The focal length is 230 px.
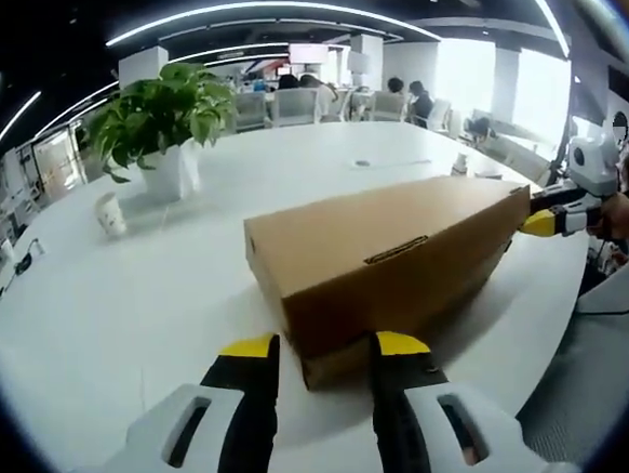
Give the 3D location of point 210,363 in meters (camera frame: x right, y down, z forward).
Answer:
(-0.107, 0.129, 0.190)

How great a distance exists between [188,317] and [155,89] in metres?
0.39

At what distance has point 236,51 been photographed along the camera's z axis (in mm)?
4479

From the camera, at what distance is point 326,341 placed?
11.8 centimetres

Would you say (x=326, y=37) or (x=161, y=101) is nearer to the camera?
(x=161, y=101)

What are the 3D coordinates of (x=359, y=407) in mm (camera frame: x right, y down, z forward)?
(39, 151, 158)

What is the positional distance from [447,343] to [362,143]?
28.00 inches

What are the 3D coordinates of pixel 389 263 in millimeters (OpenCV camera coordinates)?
(38, 14, 111)

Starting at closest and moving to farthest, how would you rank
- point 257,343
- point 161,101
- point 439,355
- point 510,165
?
point 257,343 → point 439,355 → point 161,101 → point 510,165

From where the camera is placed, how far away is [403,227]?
0.14 m

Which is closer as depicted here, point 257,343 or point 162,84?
point 257,343

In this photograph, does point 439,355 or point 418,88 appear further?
point 418,88

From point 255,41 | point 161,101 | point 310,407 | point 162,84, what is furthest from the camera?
point 255,41

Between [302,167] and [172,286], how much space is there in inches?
16.59

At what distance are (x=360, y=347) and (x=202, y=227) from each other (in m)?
0.34

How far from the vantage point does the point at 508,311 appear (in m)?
0.21

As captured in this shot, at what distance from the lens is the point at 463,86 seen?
345.1 cm

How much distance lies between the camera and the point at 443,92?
3879mm

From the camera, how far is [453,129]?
370.9cm

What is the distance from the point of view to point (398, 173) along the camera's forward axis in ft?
1.76

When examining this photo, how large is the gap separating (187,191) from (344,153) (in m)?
0.45

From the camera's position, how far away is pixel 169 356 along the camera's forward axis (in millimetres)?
188

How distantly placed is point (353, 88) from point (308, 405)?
13.318 ft
